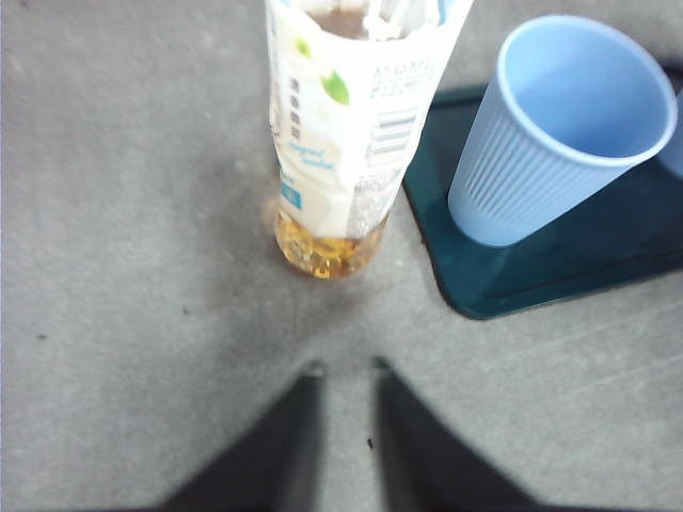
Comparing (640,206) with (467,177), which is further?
(640,206)

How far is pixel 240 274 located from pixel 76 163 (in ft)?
0.409

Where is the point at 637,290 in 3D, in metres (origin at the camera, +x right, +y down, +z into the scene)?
(0.182, 0.021, 0.307)

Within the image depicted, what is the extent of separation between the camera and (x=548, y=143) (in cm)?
20.1

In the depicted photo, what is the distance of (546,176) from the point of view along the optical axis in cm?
21.8

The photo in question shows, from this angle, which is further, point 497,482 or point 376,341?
point 376,341

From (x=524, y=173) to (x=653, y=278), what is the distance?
0.153m

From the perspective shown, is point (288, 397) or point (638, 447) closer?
point (288, 397)

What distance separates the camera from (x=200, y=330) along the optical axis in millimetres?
266

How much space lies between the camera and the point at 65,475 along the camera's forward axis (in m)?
0.232

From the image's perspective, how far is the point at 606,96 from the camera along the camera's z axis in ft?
0.820

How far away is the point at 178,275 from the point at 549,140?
0.669 feet

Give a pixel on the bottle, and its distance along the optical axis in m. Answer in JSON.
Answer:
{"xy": [347, 138], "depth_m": 0.166}

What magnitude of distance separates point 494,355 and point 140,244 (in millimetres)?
215

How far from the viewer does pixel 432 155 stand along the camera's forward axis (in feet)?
1.074

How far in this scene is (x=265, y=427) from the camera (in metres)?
0.089

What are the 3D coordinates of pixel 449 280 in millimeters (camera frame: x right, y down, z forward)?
(60, 14, 290)

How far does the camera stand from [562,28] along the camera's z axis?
0.232 metres
